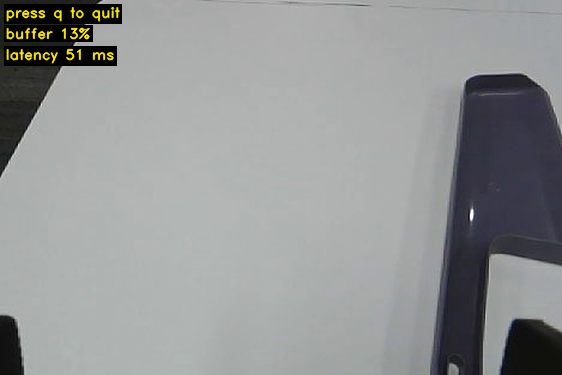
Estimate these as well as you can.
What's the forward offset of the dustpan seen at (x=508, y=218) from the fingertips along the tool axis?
approx. 317 mm

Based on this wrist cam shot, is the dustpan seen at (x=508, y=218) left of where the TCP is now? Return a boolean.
false

